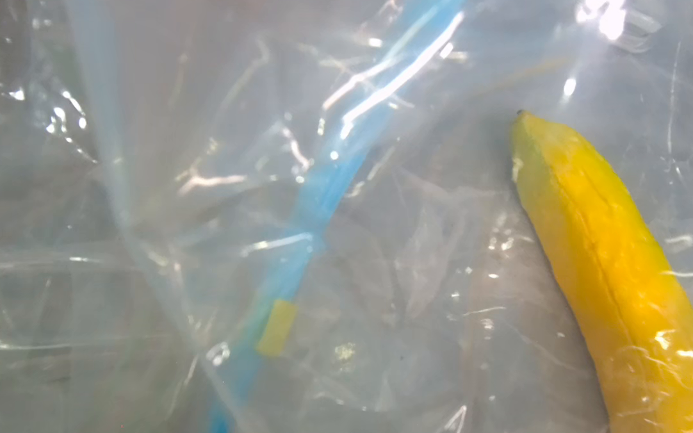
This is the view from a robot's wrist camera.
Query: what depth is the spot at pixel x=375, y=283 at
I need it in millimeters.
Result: about 144 mm
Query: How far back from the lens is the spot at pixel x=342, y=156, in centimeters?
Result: about 15.9 cm
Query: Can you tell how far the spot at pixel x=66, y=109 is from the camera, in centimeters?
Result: about 14.7 cm
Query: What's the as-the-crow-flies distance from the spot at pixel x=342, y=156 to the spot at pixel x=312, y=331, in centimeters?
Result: about 5.9 cm
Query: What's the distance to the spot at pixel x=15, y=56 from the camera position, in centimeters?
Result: about 15.0 cm
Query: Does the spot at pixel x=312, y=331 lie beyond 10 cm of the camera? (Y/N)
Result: Y
